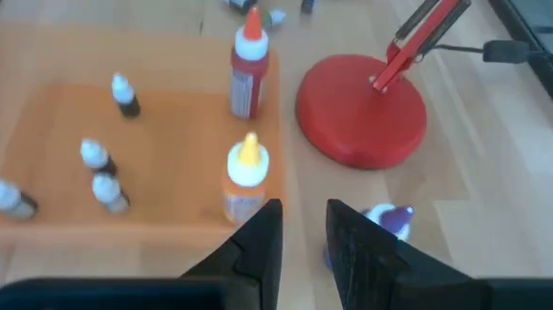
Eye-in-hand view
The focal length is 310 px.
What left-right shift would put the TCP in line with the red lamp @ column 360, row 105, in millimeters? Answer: It's 74 millimeters right.
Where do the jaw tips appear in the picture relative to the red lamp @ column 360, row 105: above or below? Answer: The jaw tips appear below the red lamp @ column 360, row 105 in the picture.
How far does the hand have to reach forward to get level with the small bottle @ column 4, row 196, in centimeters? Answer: Looks like 10.3 centimeters.
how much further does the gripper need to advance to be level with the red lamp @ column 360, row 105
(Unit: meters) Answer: About 0.239 meters.
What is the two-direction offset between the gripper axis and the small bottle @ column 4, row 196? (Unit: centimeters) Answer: It's 21.1 centimeters left and 4.4 centimeters down.
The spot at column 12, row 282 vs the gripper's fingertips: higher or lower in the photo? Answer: In the photo, the spot at column 12, row 282 appears lower than the gripper's fingertips.
